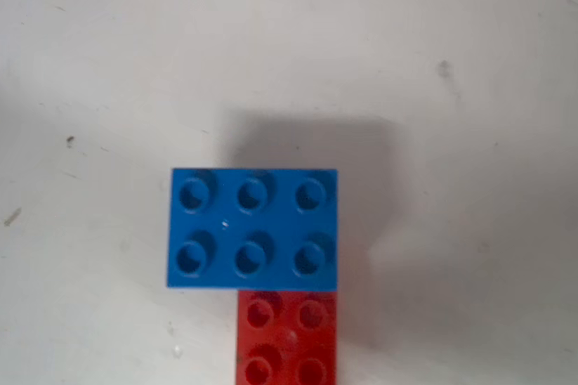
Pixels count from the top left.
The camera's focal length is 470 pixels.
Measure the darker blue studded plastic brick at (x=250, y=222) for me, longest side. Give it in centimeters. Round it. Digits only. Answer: 4
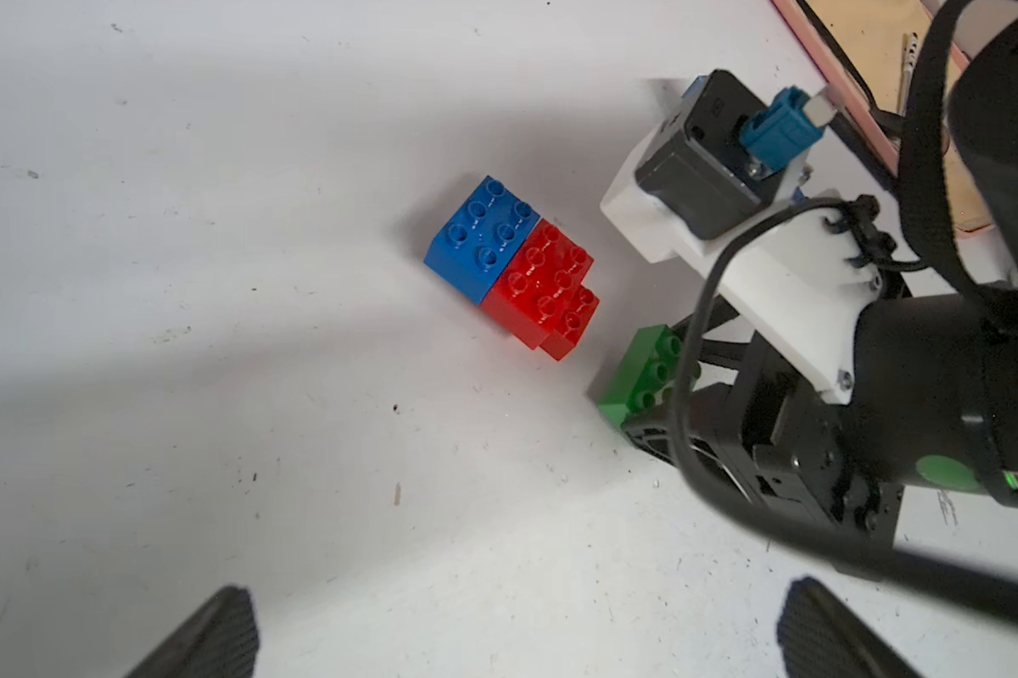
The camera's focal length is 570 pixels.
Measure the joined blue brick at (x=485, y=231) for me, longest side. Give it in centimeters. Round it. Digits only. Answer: 5
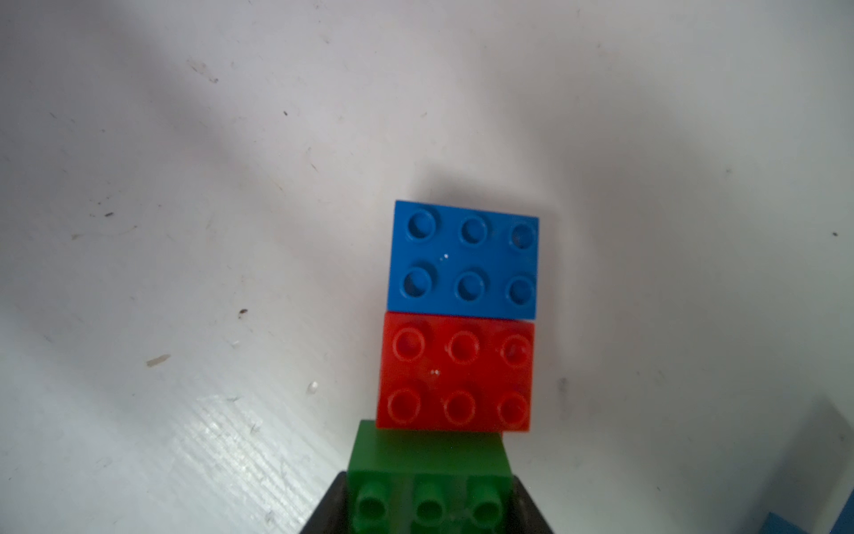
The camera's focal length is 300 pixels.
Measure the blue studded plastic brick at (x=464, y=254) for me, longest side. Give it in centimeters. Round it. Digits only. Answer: 4
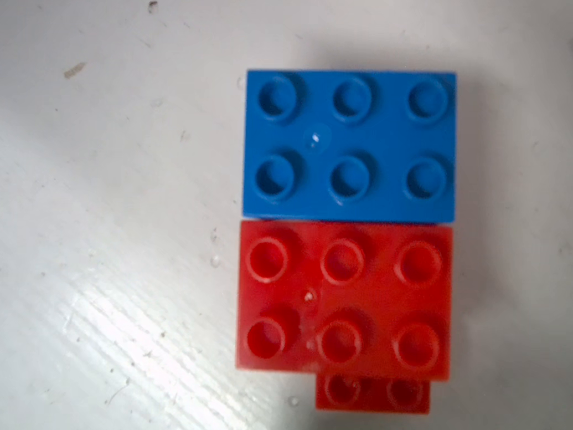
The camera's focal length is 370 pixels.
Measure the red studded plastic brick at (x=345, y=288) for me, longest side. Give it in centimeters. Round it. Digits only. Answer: 5
